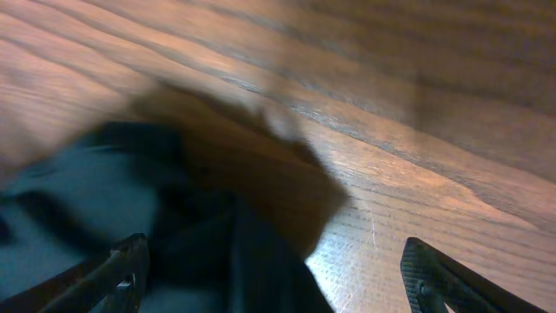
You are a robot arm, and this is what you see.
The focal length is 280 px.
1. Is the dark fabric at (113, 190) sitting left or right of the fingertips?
Left.
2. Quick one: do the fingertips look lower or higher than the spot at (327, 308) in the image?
Higher.
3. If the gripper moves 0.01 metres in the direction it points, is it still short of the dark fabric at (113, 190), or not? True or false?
True.
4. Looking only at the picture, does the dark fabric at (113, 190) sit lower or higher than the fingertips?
Higher.
